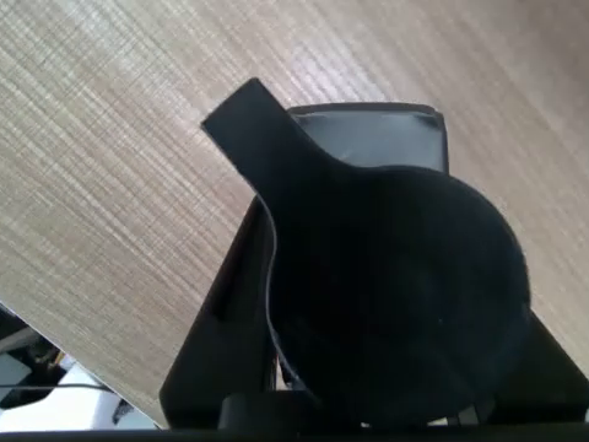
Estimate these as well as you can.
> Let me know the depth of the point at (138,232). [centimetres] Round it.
19 centimetres.
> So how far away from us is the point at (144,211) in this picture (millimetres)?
185 millimetres.
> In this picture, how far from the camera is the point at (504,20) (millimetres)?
189 millimetres.
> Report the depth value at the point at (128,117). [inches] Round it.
7 inches.
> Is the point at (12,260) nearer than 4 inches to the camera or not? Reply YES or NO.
NO.
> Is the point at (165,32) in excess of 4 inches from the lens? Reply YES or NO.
YES.
